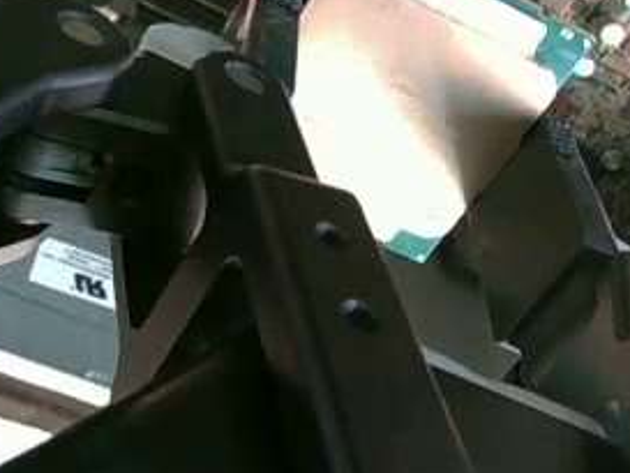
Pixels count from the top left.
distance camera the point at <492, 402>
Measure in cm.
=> Roughly 9.1 centimetres.
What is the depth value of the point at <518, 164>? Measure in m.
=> The point at <518, 164> sits about 0.152 metres away.
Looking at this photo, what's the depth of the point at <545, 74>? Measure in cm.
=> Approximately 14.5 centimetres.
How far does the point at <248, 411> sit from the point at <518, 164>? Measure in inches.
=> Straight line: 3.6 inches.
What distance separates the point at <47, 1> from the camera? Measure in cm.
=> It's roughly 10.5 centimetres from the lens.
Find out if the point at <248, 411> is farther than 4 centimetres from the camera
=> yes
